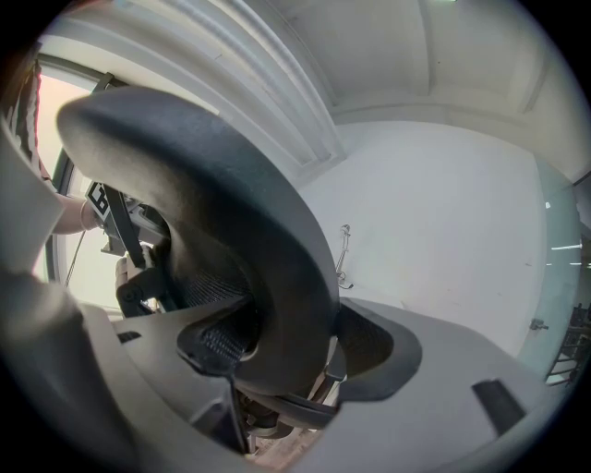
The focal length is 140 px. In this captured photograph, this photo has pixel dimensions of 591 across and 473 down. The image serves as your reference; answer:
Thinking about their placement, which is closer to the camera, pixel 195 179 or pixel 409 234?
pixel 195 179

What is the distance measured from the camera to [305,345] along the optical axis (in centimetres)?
7.5

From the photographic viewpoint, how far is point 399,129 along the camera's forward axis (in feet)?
3.271

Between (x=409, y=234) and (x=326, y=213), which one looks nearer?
(x=409, y=234)

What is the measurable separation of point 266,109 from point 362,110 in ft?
4.551

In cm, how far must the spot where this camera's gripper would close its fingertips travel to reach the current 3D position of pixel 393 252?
108.8

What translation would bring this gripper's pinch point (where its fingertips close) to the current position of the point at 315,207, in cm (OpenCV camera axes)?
(19.9, -31.5, 127.4)

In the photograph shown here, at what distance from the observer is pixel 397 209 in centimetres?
94.2

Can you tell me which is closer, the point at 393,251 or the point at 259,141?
the point at 393,251

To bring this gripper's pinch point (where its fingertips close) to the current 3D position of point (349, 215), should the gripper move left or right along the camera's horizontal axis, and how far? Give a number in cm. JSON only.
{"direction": "right", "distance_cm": 47.0}

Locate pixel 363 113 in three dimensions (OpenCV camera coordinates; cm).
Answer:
(87.8, -157.5, 138.2)

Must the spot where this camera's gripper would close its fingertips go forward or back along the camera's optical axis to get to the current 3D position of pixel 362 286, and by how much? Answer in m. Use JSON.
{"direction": "forward", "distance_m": 0.861}

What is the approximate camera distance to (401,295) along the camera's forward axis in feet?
2.669

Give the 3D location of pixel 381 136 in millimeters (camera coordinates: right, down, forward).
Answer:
(853, -970, 1096)

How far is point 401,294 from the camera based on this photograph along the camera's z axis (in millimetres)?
816

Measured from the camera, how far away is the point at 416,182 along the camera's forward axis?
87.6cm

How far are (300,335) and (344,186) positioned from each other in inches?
53.22

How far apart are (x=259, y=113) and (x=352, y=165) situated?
974 mm

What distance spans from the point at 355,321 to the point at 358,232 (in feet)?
3.721

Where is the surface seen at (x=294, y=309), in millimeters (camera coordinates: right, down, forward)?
(-1, 41, 68)

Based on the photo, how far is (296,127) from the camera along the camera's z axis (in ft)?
3.434

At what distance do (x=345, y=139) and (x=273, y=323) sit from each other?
1.749 m

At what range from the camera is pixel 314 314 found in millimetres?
69

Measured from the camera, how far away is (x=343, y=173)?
1.275m

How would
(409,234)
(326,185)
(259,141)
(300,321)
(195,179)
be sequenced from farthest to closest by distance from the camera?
1. (326,185)
2. (259,141)
3. (409,234)
4. (300,321)
5. (195,179)

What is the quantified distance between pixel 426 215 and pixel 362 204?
1.689 feet

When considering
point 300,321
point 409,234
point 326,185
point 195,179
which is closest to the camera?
point 195,179
